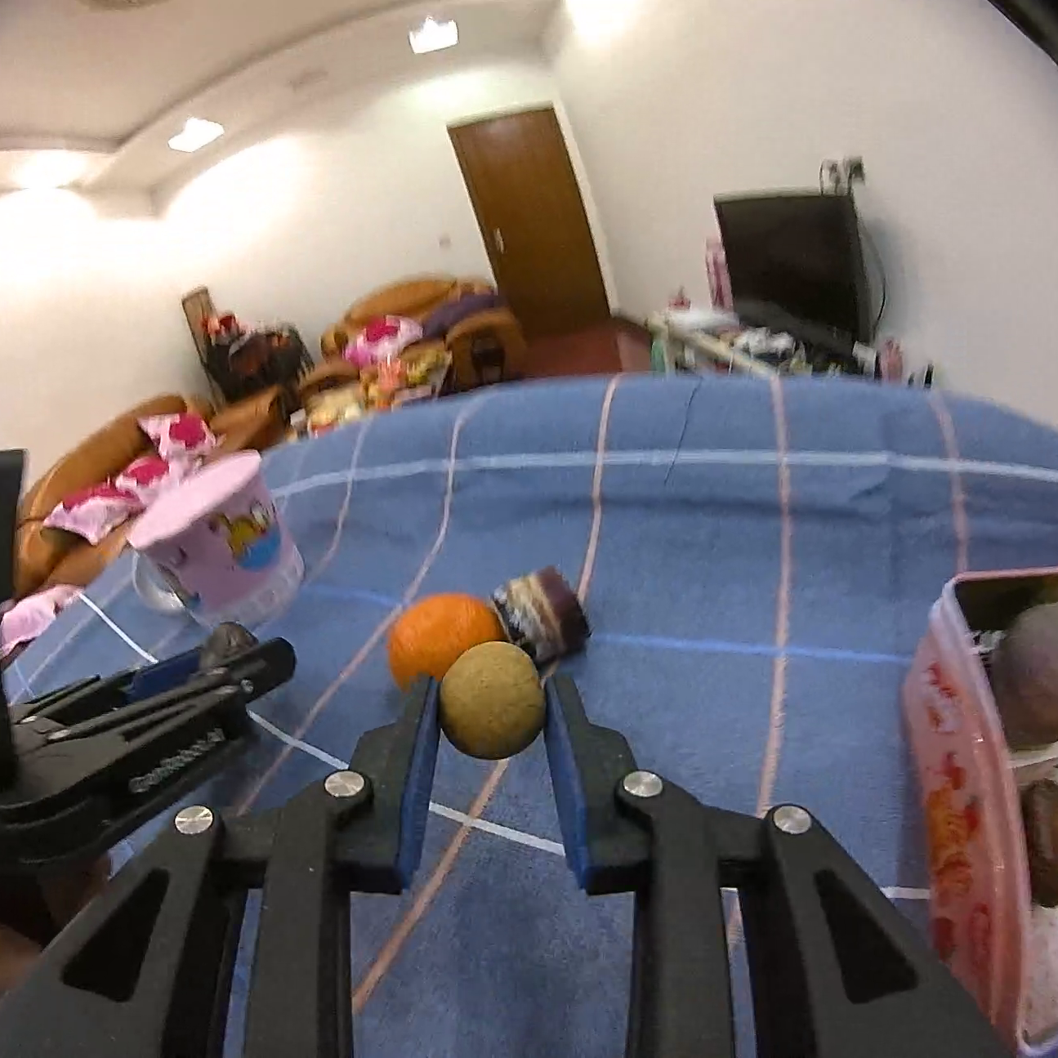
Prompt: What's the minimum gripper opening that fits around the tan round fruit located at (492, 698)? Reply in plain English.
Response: The width of the tan round fruit located at (492, 698) is 1 inch.

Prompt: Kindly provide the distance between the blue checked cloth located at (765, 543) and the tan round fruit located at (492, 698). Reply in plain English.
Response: The blue checked cloth located at (765, 543) and the tan round fruit located at (492, 698) sit about 6 inches from each other.

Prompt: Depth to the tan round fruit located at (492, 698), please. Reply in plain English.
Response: As far as I can tell, the tan round fruit located at (492, 698) is 4 inches from the camera.

